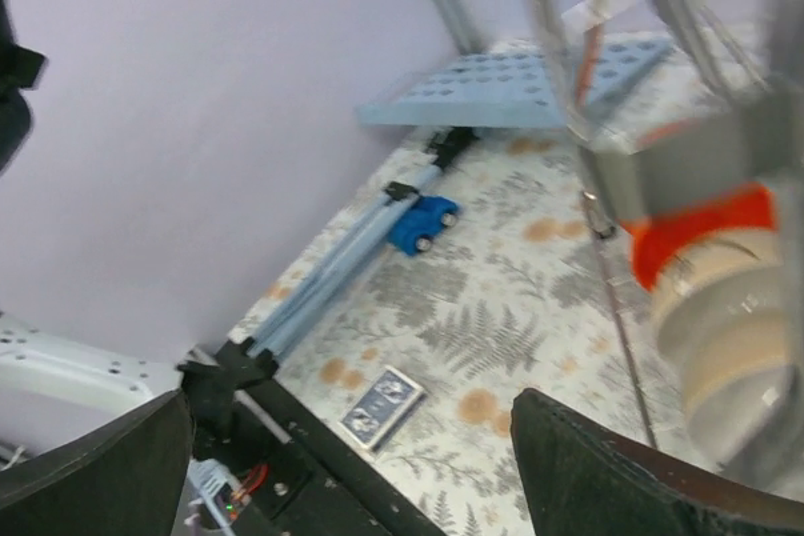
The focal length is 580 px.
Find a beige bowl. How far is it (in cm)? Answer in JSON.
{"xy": [719, 283], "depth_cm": 35.7}
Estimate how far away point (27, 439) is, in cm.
88.3
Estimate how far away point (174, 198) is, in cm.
86.1
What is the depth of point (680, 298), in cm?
37.2
